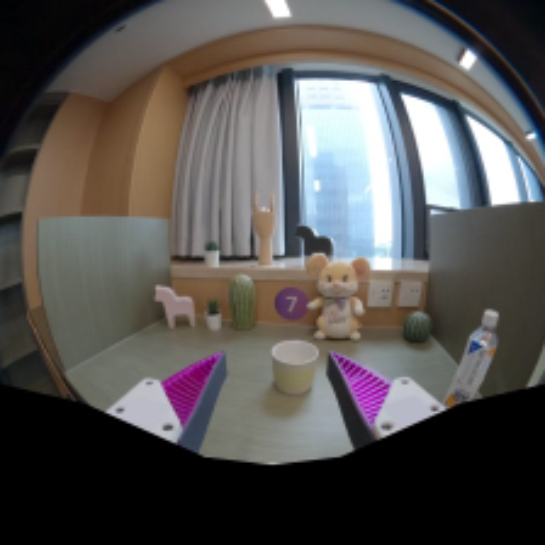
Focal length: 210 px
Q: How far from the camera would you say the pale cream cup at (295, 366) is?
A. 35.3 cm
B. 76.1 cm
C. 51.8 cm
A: A
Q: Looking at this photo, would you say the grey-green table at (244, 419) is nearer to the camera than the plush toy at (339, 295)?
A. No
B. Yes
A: B
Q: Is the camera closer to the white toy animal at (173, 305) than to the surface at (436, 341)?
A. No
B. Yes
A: A
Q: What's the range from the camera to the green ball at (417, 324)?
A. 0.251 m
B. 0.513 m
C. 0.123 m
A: B
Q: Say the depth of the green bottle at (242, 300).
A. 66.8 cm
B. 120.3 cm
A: A
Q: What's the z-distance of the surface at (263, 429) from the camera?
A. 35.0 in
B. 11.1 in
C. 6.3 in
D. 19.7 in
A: B
